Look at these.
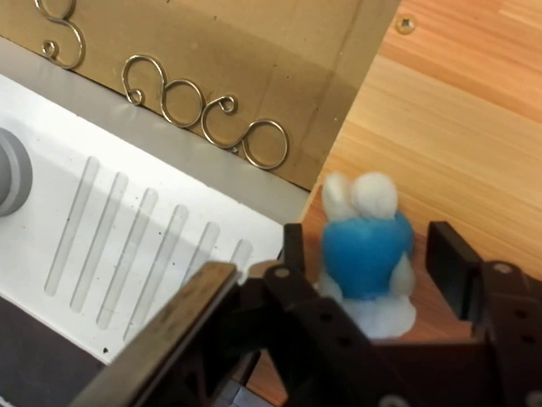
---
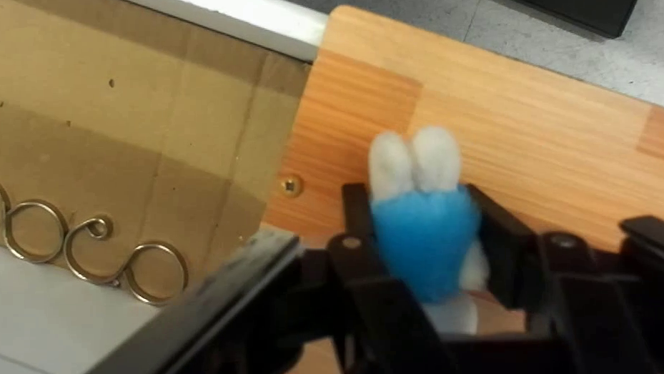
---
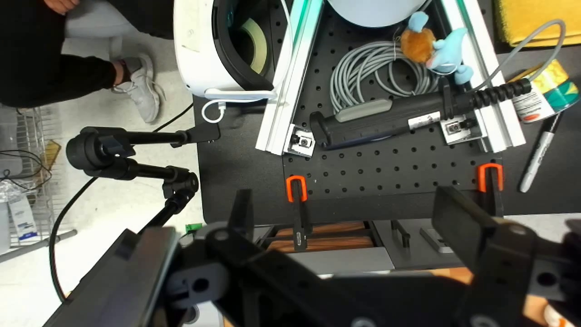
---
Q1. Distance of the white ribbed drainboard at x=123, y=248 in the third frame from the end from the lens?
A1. approximately 0.225 meters

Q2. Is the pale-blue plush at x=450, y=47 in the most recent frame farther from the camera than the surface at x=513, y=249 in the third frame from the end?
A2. yes

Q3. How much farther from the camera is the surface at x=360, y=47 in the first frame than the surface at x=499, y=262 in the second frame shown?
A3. 0.127 meters

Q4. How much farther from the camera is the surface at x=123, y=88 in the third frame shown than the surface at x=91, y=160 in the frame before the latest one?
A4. 1.082 meters

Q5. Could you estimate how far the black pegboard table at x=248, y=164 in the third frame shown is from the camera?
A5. approximately 0.554 meters

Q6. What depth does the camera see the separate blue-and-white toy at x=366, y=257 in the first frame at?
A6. approximately 0.154 meters

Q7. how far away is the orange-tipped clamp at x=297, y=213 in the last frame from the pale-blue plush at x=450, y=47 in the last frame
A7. approximately 0.298 meters

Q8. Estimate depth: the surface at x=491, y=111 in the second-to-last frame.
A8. approximately 0.170 meters

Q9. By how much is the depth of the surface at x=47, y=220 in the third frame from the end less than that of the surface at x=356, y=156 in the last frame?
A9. 0.267 meters

